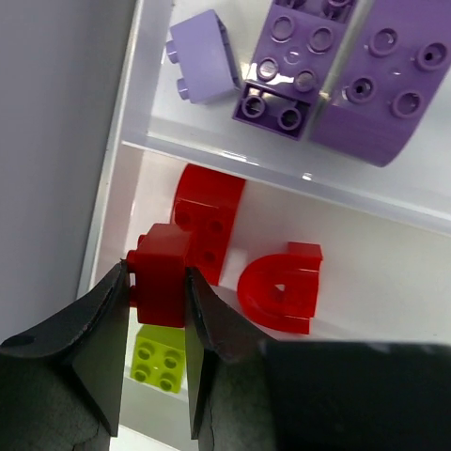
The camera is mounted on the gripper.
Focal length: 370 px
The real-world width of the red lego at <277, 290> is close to 4 cm.
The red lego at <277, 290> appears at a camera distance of 19 cm.
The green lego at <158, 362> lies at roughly 21 cm from the camera.
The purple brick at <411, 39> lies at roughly 12 cm from the camera.
